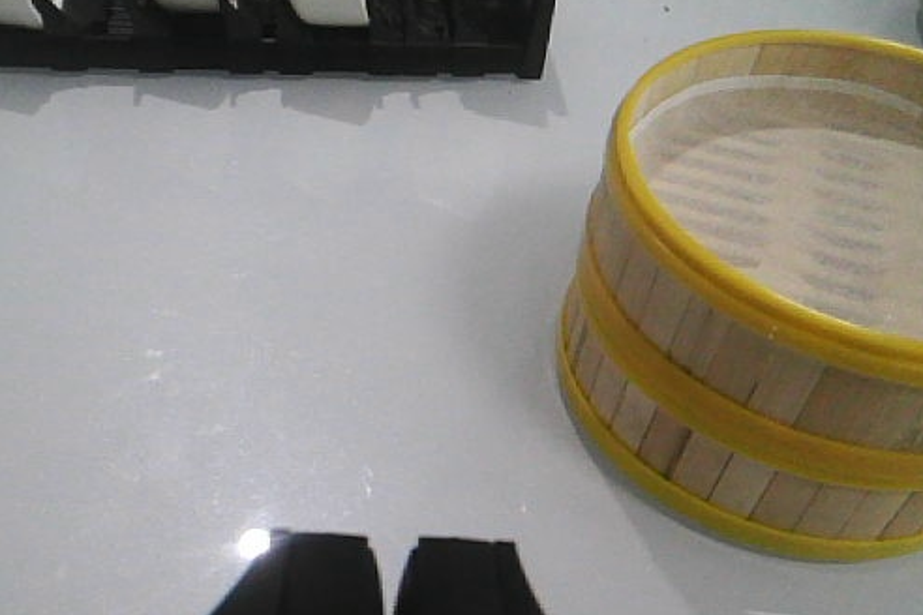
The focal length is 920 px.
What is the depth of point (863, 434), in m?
0.343
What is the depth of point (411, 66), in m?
0.637
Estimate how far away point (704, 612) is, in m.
0.386
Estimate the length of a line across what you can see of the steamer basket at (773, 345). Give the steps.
Real size ≈ 24.5 cm
Opposite edges: (774, 32), (774, 548)
Size in pixels = 548 - 32 = 516 px
